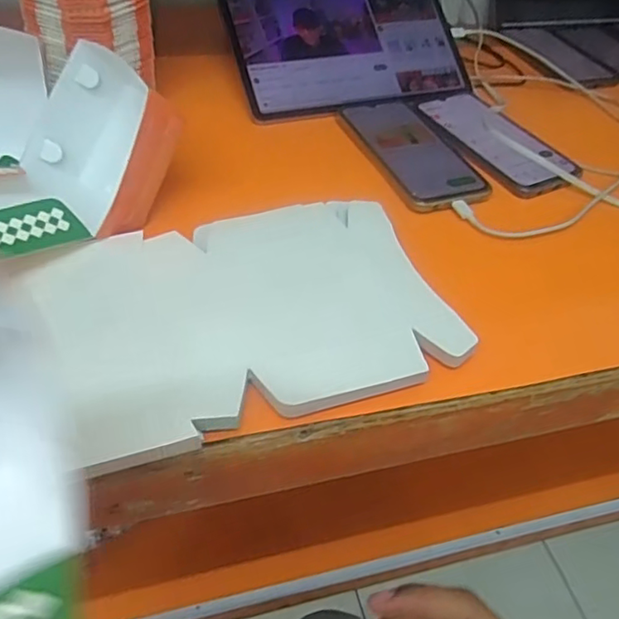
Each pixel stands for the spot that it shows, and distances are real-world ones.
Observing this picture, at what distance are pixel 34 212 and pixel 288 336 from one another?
0.187 m

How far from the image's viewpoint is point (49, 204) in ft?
1.321

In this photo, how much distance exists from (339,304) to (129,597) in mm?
734

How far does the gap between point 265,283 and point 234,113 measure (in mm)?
242

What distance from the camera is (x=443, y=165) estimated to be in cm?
52.3

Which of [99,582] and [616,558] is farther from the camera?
[616,558]

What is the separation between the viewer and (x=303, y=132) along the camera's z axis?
55.8cm

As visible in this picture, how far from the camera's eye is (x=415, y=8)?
64.5 cm

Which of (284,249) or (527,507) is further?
(527,507)

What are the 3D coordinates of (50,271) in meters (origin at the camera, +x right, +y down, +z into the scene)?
(-0.165, -0.025, 0.379)

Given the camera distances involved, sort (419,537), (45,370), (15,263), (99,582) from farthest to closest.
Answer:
1. (419,537)
2. (99,582)
3. (15,263)
4. (45,370)

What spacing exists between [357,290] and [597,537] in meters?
1.000

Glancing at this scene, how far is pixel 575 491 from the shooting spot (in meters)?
1.045

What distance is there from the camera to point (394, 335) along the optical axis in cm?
37.9

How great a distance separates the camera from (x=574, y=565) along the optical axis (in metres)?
1.088

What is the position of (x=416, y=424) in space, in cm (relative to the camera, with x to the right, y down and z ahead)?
(6.8, 7.3, 37.5)

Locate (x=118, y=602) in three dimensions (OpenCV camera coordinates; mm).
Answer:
(-285, 438, 900)

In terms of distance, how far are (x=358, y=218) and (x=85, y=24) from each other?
0.288 m

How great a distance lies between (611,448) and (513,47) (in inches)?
27.80

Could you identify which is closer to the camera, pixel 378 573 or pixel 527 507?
pixel 378 573

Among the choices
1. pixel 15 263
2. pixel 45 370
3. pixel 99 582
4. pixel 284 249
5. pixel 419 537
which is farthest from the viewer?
pixel 419 537

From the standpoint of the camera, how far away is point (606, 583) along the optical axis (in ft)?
3.523

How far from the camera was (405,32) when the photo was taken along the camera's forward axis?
63.2 centimetres
